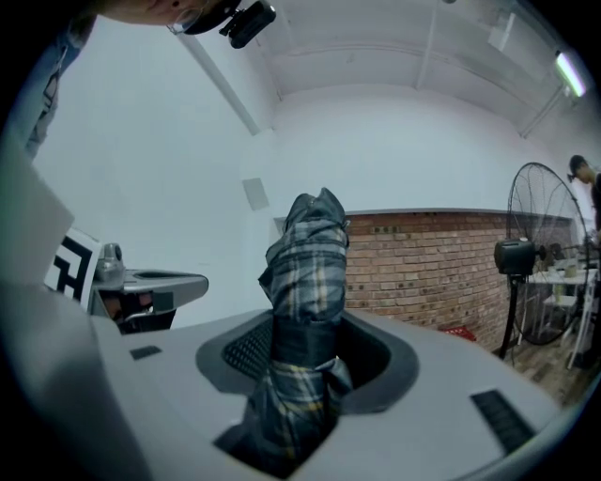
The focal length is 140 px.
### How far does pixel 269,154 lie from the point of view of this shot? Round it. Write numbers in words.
one hundred two centimetres

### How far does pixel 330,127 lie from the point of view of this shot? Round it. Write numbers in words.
one hundred eight centimetres

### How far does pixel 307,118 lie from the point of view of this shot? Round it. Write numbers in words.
one hundred seventeen centimetres

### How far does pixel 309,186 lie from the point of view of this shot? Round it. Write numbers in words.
one hundred one centimetres

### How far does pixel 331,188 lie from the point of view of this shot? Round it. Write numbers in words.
ninety-seven centimetres

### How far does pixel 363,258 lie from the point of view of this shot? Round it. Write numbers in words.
ninety-seven centimetres

